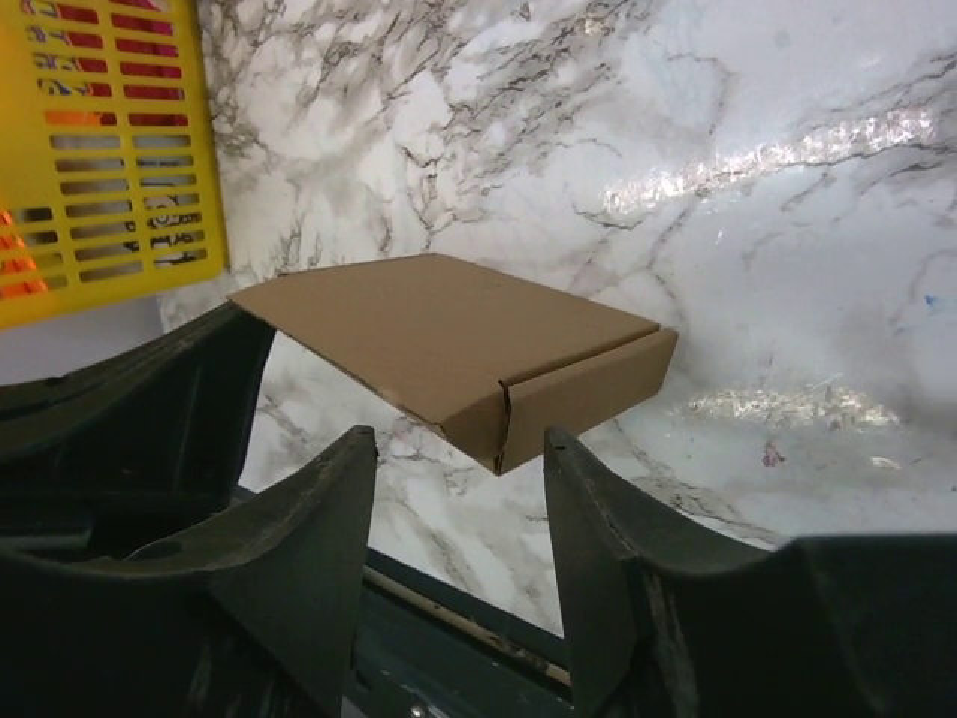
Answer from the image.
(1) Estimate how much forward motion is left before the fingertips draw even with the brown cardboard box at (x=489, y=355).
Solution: 3 centimeters.
